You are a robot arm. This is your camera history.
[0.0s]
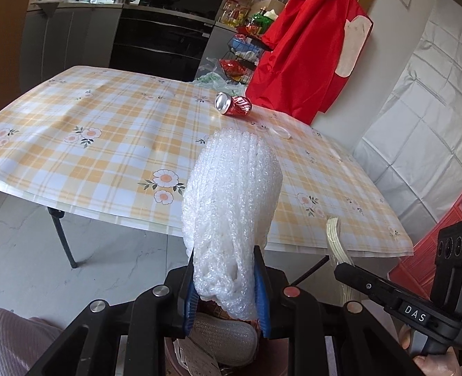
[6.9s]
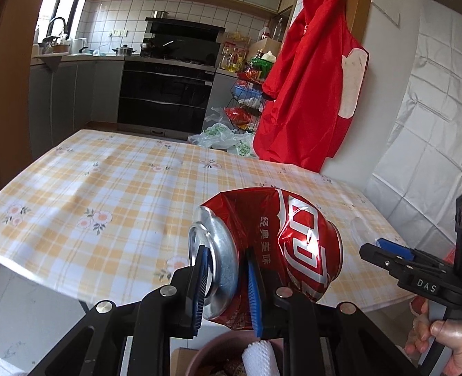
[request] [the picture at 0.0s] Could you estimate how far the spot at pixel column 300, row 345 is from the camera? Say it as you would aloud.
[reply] forty-seven millimetres
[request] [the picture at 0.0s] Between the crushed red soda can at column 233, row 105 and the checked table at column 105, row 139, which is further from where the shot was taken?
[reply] the crushed red soda can
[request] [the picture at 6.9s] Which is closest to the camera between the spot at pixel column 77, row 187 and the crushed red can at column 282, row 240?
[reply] the crushed red can at column 282, row 240
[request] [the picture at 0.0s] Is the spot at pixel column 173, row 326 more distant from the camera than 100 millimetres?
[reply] nope
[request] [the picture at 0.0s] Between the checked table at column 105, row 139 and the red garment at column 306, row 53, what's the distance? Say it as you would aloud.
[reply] six hundred ninety-one millimetres
